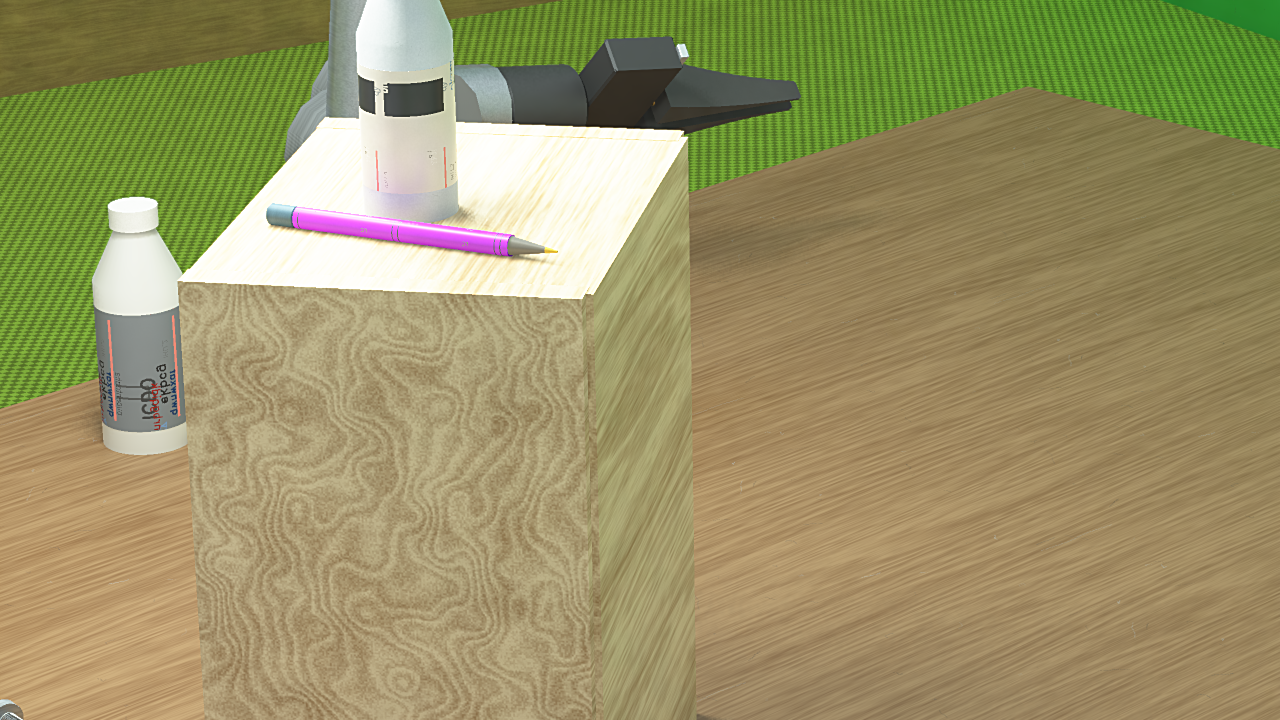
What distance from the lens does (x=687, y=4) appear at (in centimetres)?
639.5

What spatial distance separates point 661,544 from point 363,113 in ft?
0.886

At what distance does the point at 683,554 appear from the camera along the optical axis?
6.575ft

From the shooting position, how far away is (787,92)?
270.4 centimetres

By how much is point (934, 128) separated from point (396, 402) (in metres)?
1.348

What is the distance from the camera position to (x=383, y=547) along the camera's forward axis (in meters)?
1.792

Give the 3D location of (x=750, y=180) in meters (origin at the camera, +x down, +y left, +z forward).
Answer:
(-0.133, -0.082, 2.940)

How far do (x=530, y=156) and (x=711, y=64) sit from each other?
163.25 inches

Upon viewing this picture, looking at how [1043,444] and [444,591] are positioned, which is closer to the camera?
[444,591]

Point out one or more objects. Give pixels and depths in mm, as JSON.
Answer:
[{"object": "bottle", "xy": [139, 334], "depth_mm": 2412}]

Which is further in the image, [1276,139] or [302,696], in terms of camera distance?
[1276,139]

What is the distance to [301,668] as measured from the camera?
71.69 inches

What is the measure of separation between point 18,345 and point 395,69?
3.187m

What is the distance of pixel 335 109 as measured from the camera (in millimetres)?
2502

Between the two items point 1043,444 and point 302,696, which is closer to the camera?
point 302,696

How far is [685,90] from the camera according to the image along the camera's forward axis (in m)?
2.646

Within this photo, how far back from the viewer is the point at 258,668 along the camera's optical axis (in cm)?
182.5

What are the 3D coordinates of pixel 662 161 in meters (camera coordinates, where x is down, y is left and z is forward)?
(-0.096, -0.011, 1.921)
